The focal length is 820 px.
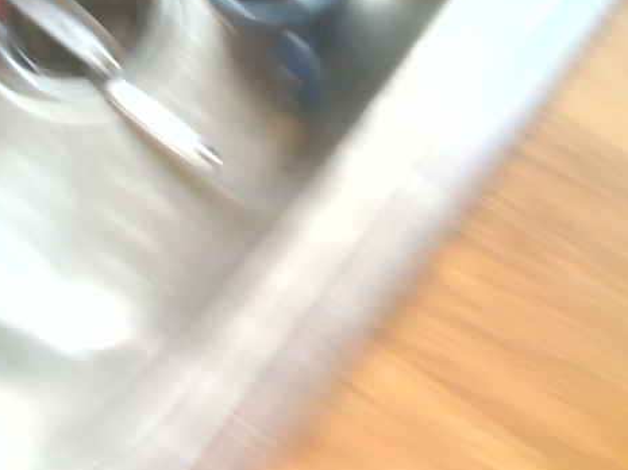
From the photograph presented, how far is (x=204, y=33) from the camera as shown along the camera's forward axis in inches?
18.64

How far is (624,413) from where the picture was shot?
275mm

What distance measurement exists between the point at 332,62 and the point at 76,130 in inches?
6.02

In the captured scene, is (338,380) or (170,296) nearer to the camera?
(338,380)

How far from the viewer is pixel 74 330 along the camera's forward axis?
460 millimetres

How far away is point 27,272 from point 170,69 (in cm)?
14.2

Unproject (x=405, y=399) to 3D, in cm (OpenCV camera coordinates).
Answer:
(3.0, 5.4, 27.3)

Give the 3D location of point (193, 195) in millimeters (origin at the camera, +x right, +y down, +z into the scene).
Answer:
(-69, -23, 469)

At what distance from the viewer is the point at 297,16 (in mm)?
431

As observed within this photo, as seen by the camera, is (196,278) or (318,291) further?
(196,278)

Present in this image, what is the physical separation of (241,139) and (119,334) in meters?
0.131

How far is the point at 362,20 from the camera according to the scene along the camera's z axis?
0.472 metres

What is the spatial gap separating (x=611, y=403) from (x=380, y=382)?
76mm

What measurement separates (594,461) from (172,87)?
12.14 inches

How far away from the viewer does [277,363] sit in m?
0.274

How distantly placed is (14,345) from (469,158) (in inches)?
11.74

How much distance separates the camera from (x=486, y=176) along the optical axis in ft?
0.896

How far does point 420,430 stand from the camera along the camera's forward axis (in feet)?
0.895

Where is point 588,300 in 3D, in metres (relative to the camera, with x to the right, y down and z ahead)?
(0.090, 0.022, 0.275)

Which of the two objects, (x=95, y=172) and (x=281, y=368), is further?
(x=95, y=172)

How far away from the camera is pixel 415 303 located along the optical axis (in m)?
0.273
